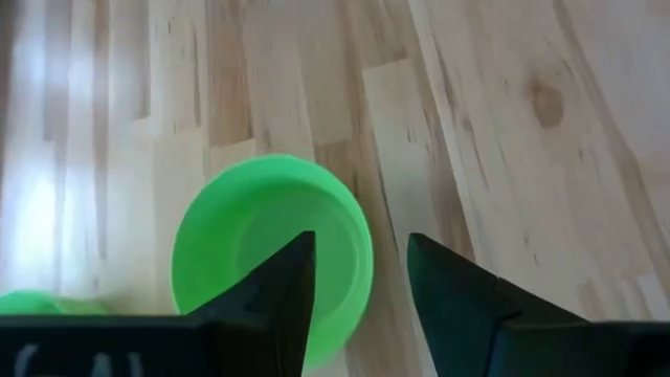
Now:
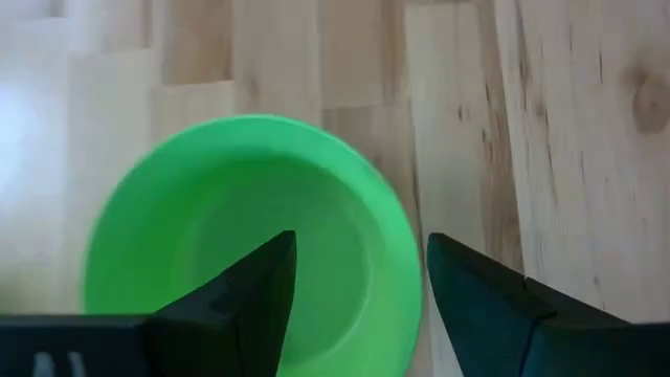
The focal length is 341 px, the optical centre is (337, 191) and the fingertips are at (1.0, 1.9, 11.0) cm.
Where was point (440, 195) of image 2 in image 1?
[402, 197]
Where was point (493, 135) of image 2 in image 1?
[434, 146]
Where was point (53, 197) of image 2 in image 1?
[148, 229]
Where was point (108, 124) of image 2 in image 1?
[178, 179]
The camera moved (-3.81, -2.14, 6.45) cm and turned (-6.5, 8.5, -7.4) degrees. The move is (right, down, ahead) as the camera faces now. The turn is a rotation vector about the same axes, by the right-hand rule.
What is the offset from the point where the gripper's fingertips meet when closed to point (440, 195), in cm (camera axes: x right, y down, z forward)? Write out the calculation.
Same point in image 1: (402, 197)
Lens distortion: small
With the camera's turn undone = (402, 197) rotated by (6.5, -8.5, 7.4) degrees = (352, 163)
Shift in x = 352 - 440 = -88 px
Pixels from centre = 352 - 337 = 15 px
Depth = (focal length · move right - pixels from centre · move ahead) / shift = (341 · (-3.81) - 15 · 6.45) / (-88) = (-1299.21 - 96.75) / (-88) = -1395.96 / (-88) = 15.9 cm
Right of the camera = (x - centre x) · depth / focal length = (440 - 337) · 15.9 / 341 = 4.8 cm
Down from the camera = (y - centre y) · depth / focal length = (195 - 191) · 15.9 / 341 = 0.2 cm
Offset = (right, down, depth) - fingertips = (4.8, 0.2, 15.9) - (1.0, 1.9, 11.0) = (3.8, -1.7, 4.9) cm
Would closing now pinch that exact spot? no
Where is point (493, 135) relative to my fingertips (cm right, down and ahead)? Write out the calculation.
Same point in image 1: (434, 146)
Lens distortion: small
With the camera's turn undone = (434, 146) rotated by (6.5, -8.5, 7.4) degrees = (390, 118)
Shift in x = 390 - 493 = -103 px
Pixels from centre = 390 - 337 = 53 px
Depth = (focal length · move right - pixels from centre · move ahead) / shift = (341 · (-3.81) - 53 · 6.45) / (-103) = (-1299.21 - 341.85) / (-103) = -1641.06 / (-103) = 15.9 cm
Right of the camera = (x - centre x) · depth / focal length = (493 - 337) · 15.9 / 341 = 7.3 cm
Down from the camera = (y - centre y) · depth / focal length = (135 - 191) · 15.9 / 341 = -2.6 cm
Offset = (right, down, depth) - fingertips = (7.3, -2.6, 15.9) - (1.0, 1.9, 11.0) = (6.3, -4.5, 4.9) cm
Would closing now pinch that exact spot? no
